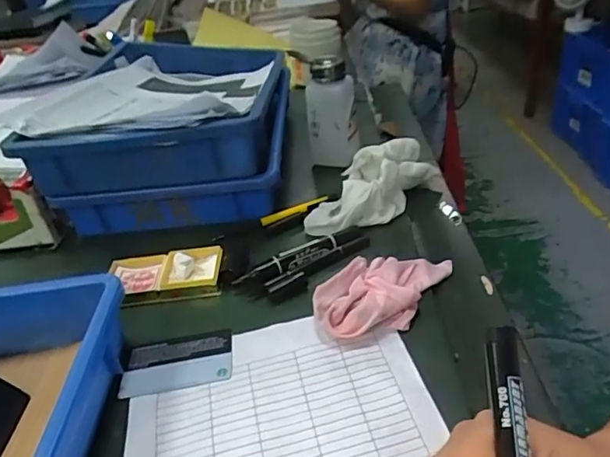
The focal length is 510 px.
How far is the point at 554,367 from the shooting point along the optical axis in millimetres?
1199

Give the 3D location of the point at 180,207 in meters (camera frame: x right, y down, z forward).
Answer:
(-0.129, -0.021, 0.533)

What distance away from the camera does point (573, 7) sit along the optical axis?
190.1cm

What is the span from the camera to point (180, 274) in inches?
18.84

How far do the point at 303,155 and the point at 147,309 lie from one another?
274 mm

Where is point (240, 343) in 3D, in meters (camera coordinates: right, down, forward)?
(-0.051, 0.093, 0.409)

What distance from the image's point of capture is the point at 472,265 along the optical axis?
469 mm

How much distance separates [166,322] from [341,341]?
155 mm

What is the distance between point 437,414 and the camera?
33.6cm

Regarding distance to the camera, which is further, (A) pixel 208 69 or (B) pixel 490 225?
(B) pixel 490 225

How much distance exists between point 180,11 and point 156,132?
2.929 feet

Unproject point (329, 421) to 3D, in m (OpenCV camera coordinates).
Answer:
(0.017, 0.131, 0.344)

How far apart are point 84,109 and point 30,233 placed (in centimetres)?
14.6

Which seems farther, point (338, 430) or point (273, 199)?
point (273, 199)

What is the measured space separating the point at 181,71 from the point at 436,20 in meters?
0.766

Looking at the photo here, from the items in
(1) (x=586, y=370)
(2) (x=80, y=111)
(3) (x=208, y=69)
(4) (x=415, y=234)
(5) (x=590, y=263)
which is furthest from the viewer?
(5) (x=590, y=263)

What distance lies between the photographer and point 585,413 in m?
1.086

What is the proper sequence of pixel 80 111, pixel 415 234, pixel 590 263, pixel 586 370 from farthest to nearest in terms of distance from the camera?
pixel 590 263 → pixel 586 370 → pixel 80 111 → pixel 415 234

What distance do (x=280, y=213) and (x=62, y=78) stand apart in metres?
0.449

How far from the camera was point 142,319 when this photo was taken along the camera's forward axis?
1.470ft

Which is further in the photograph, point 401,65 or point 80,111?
point 401,65

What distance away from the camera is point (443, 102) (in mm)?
1465

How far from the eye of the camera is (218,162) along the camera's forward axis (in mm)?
493
